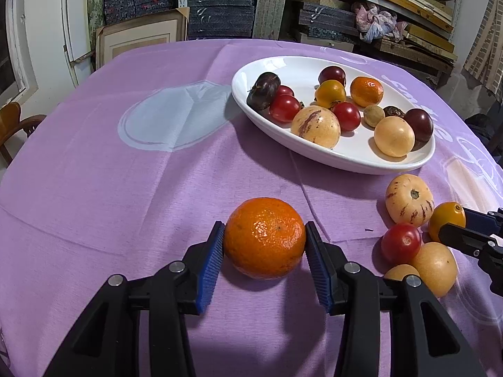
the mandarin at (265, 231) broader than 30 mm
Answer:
Yes
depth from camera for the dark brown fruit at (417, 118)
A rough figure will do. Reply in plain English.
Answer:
The distance between the lens and the dark brown fruit at (417, 118) is 190 mm.
